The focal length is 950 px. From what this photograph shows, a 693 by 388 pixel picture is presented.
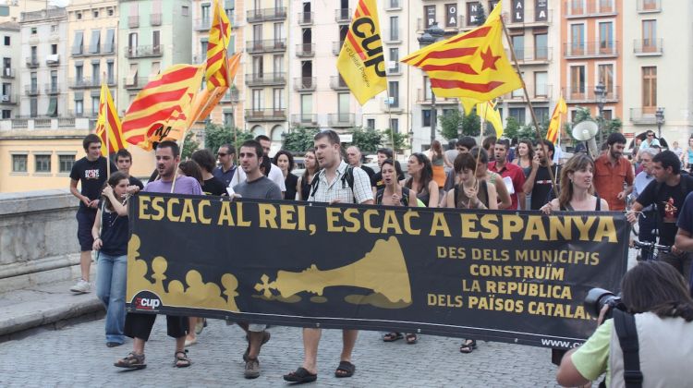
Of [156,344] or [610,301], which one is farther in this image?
[156,344]

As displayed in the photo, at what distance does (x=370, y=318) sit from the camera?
706 cm

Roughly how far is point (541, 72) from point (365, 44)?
2270 inches

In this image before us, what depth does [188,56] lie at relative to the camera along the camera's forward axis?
78.2 metres

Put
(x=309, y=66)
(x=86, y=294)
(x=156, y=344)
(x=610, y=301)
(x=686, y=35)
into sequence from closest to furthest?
(x=610, y=301)
(x=156, y=344)
(x=86, y=294)
(x=686, y=35)
(x=309, y=66)

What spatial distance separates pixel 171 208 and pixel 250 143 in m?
0.89

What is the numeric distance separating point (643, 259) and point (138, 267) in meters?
4.46

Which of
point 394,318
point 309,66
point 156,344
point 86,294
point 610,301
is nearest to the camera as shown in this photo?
point 610,301

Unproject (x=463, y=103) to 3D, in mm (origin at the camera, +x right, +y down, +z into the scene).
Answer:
(1047, -807, 8547)

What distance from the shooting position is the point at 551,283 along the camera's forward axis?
6520 mm

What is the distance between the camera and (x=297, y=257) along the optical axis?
7234mm

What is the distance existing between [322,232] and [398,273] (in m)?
0.66

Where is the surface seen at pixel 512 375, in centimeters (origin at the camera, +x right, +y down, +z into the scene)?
(132, 144, 758)

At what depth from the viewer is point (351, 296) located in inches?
280

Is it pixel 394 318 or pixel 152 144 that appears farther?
pixel 152 144

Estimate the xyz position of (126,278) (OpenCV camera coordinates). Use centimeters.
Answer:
(-197, 75, 851)

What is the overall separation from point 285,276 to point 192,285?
0.78 m

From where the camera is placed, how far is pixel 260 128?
74.2 meters

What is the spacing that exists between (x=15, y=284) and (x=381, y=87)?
509cm

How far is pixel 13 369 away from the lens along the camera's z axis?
799cm

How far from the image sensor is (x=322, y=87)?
70.9 meters

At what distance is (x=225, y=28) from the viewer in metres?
9.74

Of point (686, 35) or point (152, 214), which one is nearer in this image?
point (152, 214)
